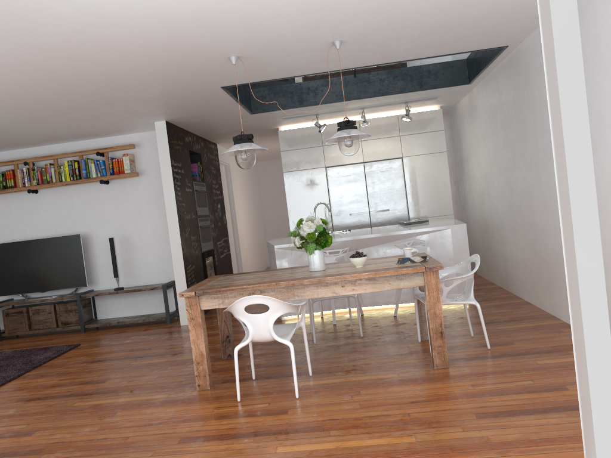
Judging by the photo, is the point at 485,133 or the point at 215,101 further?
the point at 485,133

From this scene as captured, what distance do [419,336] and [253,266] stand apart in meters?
6.62

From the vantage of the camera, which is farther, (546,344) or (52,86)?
(52,86)

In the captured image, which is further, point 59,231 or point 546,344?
point 59,231

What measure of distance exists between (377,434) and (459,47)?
3.48 metres

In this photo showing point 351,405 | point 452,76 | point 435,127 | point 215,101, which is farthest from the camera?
point 435,127

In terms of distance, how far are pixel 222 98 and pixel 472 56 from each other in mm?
2898

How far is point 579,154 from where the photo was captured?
1780mm

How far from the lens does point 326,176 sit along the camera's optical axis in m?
7.86

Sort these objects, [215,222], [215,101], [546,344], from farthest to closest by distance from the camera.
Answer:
[215,222]
[215,101]
[546,344]

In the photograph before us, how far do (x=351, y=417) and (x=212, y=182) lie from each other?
18.9ft

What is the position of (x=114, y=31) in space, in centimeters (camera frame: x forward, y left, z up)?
(340, 123, 127)

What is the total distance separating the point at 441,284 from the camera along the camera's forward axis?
13.1ft

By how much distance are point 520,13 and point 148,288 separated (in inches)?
202

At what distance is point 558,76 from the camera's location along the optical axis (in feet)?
5.82

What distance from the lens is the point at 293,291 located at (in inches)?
150

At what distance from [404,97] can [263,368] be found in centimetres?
408

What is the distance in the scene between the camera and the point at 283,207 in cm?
1249

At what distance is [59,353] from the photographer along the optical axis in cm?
564

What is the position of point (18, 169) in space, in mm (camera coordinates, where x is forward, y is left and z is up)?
(7047, 3818, 799)

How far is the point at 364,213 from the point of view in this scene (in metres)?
7.72

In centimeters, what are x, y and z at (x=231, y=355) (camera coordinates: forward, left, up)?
(467, 65, -112)

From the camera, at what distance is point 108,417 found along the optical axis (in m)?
3.55
